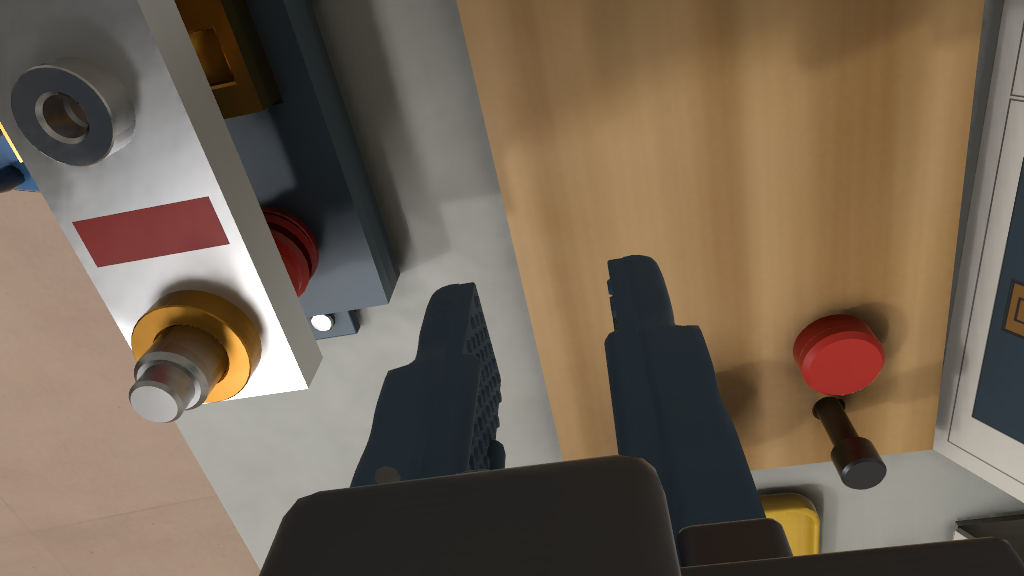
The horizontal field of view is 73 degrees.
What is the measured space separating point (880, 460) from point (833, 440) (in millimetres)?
21

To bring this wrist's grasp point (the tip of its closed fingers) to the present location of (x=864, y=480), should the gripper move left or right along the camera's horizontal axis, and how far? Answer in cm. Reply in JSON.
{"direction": "right", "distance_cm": 12.1}

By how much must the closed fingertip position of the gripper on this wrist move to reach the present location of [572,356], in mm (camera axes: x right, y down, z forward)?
(16, 20, 123)

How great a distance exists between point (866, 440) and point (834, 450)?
1.2 cm

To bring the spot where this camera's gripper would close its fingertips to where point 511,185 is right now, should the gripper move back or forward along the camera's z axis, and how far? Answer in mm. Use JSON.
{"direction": "forward", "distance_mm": 87}

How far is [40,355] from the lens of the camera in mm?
1358

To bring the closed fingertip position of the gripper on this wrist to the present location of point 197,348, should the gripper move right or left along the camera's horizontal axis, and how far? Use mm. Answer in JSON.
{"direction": "left", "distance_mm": 94}

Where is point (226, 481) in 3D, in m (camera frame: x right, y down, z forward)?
(-0.144, 0.098, 0.350)

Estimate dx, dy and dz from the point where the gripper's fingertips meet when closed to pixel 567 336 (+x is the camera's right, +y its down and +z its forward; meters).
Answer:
(0.013, 0.011, 0.118)

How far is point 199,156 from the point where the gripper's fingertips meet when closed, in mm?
99

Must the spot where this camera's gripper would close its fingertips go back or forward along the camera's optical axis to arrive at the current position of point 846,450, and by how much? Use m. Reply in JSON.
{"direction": "forward", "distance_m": 0.100}

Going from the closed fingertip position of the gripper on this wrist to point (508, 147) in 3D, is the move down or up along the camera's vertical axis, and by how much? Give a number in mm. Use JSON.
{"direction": "up", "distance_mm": 56}

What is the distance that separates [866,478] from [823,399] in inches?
1.54

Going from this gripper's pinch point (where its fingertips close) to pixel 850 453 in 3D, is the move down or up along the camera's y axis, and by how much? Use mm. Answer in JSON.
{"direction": "down", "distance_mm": 53}

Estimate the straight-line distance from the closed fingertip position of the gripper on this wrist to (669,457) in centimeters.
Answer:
6.6

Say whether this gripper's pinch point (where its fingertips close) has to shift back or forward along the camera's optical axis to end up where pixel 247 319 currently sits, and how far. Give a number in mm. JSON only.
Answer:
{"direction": "forward", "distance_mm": 42}

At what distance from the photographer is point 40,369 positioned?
1.38 m

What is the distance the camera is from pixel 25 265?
125.6 centimetres

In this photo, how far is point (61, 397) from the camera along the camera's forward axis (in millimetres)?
1410

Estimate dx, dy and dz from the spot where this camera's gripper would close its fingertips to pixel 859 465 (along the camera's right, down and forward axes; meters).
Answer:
(0.117, 0.057, 0.095)
